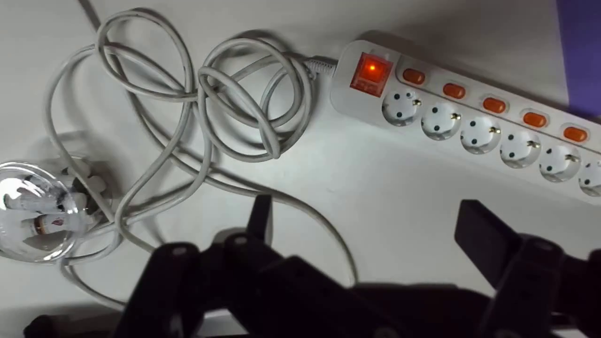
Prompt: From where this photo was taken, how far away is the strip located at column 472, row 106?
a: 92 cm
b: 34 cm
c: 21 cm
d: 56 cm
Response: b: 34 cm

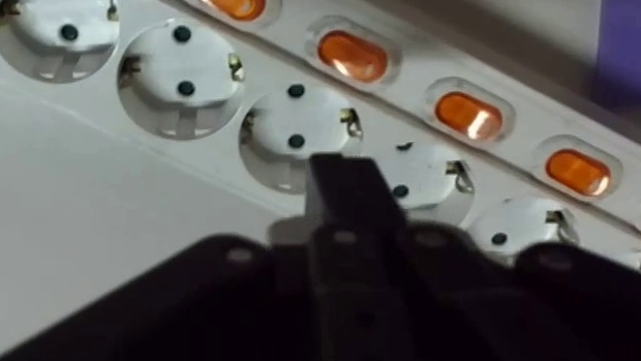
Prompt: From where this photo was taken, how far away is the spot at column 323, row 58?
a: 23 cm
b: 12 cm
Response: a: 23 cm

